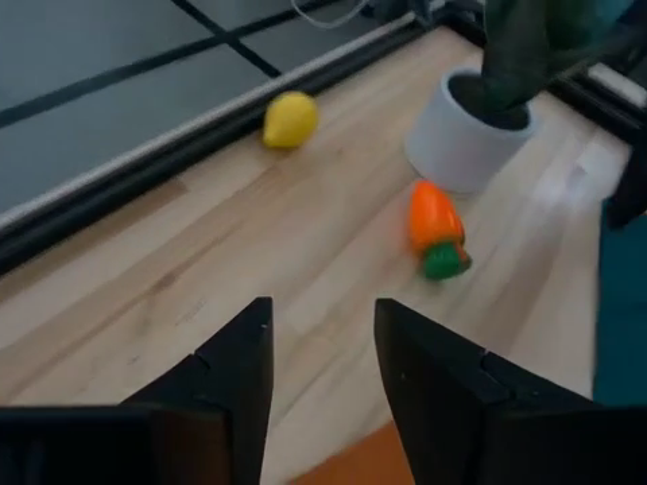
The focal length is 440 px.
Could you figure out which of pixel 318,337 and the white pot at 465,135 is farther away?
The white pot at 465,135.

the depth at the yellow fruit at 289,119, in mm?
368 mm.

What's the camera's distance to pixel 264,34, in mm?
2080 mm.

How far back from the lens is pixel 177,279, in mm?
285 mm.

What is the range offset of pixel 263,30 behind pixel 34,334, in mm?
1855 mm.

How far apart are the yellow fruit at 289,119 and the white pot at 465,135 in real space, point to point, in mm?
150 mm.

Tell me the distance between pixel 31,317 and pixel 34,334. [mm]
11 mm.

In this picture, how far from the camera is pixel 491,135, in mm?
373 mm.

